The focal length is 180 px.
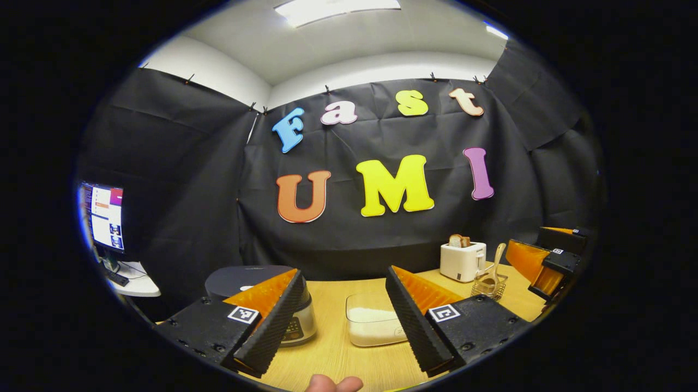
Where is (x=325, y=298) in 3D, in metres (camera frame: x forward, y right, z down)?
(0.526, -0.079, 0.416)

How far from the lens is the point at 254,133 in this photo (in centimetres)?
104.3

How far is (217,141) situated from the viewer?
802 millimetres

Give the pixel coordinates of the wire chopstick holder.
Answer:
[486,288]

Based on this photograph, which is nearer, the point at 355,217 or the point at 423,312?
the point at 423,312

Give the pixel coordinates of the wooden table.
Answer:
(332, 353)

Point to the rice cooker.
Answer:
[248,279]

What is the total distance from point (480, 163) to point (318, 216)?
836 mm

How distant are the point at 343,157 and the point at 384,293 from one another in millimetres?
726

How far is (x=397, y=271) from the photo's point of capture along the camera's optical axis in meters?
0.14

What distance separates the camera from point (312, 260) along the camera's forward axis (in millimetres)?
767

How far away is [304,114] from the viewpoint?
0.99 meters

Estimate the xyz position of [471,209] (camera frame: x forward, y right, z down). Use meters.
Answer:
(0.625, 0.554, 0.058)

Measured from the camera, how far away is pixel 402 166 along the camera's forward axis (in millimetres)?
745

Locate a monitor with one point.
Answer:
[104, 214]

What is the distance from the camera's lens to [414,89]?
0.80 m

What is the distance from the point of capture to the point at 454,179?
0.66 m

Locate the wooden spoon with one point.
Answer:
(497, 260)

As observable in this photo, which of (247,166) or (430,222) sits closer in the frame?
(430,222)

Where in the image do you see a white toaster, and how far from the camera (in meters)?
(462, 261), 0.461 meters

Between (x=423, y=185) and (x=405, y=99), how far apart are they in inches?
22.81

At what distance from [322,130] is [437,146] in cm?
63.5

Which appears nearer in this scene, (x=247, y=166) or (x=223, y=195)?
(x=223, y=195)
